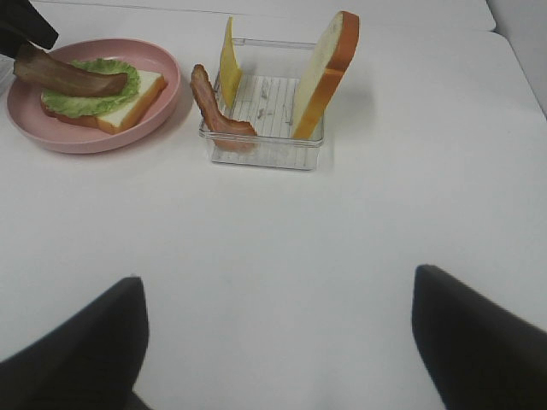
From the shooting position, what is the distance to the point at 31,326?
0.354m

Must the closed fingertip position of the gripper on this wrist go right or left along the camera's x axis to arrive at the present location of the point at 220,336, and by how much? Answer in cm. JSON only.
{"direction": "left", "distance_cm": 4.3}

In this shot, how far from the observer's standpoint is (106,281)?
1.252ft

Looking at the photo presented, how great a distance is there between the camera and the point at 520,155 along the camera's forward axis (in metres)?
0.485

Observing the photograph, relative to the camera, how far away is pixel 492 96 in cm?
55.2

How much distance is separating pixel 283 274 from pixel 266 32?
1.351ft

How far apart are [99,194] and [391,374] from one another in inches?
12.81

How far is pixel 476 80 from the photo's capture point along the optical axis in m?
0.573

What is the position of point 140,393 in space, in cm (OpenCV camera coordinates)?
(-10.0, 15.3, 32.3)

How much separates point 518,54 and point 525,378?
2.125 ft

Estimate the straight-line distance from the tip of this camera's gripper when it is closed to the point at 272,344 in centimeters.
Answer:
24.4

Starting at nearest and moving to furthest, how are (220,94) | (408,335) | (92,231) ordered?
1. (408,335)
2. (92,231)
3. (220,94)

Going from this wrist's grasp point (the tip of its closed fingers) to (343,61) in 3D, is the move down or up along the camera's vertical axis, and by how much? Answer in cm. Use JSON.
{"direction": "up", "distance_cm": 15.4}

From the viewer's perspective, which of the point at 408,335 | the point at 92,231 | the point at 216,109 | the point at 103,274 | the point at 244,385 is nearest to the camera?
the point at 244,385

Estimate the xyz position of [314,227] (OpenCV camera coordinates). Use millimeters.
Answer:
(40, 38, 421)

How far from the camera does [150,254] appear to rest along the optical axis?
0.400 meters

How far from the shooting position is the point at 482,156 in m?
0.483

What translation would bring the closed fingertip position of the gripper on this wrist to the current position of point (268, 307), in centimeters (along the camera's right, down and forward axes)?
(-0.5, 7.0, 24.6)

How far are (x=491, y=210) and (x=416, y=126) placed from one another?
0.441 ft

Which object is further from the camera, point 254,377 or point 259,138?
point 259,138

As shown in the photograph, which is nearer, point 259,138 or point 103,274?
point 103,274

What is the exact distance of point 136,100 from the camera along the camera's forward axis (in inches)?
20.09

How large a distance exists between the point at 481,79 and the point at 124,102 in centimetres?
45.9

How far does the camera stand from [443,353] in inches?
4.07

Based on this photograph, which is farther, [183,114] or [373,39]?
[373,39]

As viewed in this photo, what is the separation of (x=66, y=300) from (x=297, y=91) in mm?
346

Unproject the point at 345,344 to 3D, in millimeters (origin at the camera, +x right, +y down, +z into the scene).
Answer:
(58, 125, 346)
